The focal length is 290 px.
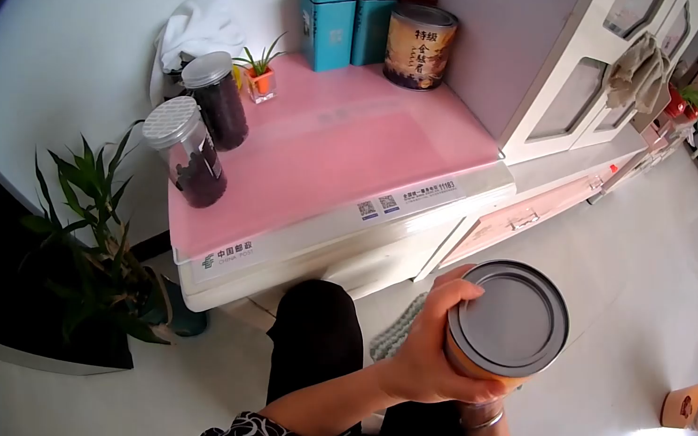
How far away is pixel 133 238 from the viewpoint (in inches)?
26.32

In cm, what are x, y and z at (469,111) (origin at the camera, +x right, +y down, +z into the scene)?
(18.2, -17.0, 39.9)

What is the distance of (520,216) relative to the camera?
61.5 cm

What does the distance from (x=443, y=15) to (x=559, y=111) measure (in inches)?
9.28

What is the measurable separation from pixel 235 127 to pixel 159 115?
0.120 meters

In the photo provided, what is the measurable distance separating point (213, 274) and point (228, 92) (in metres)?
0.204

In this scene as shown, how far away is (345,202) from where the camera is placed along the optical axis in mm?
313

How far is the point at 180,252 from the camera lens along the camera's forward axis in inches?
10.92

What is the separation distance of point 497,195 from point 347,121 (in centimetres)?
22.3

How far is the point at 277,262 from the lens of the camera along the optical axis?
28.2 centimetres

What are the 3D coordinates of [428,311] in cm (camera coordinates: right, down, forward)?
(5.6, 6.7, 19.5)

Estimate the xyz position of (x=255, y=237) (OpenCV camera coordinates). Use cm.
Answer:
(-9.7, 1.9, 28.9)

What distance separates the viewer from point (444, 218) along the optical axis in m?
0.336

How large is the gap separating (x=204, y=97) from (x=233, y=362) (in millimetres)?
719

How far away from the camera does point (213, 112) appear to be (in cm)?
28.9

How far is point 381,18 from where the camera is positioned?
0.358m

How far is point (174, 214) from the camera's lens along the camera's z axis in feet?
0.975
